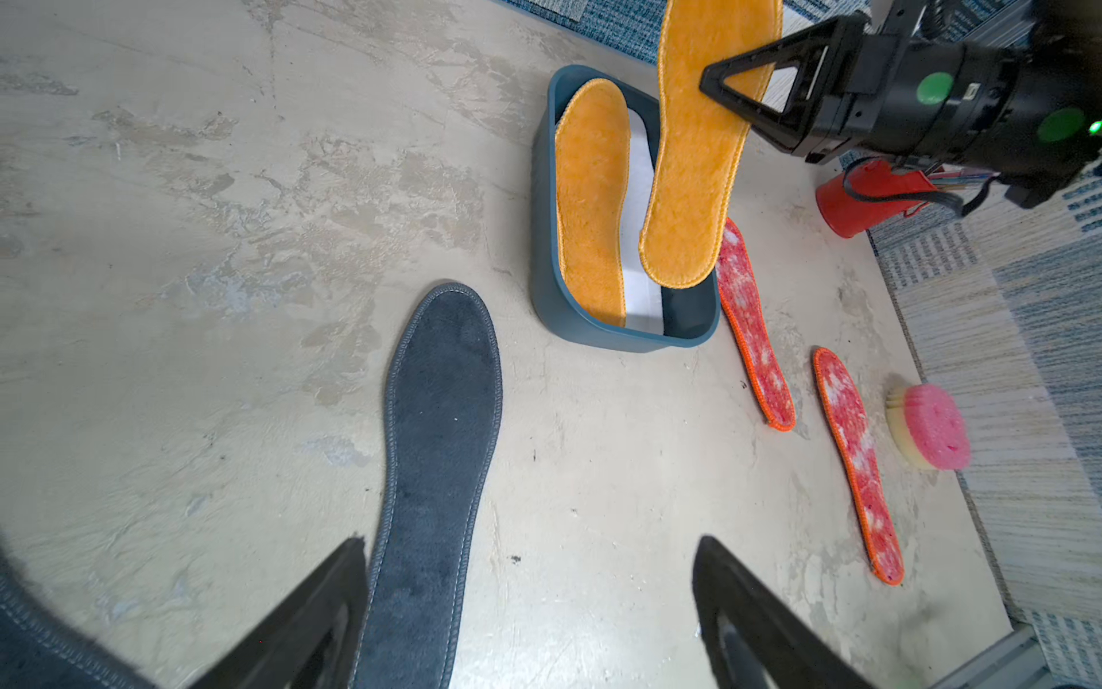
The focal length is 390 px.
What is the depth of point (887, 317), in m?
0.581
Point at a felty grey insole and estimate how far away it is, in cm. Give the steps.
Location: (445, 367)
Edge pixels: (387, 483), (480, 494)
Apparent size = √((480 - 387)² + (494 - 483)²) = 94 px
True size ≈ 6.1 cm
Depth = focal length · true size / apparent size = 390 · 6.1 / 94 = 25.3 cm
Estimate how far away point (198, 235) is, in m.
0.244
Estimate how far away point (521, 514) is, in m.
0.275
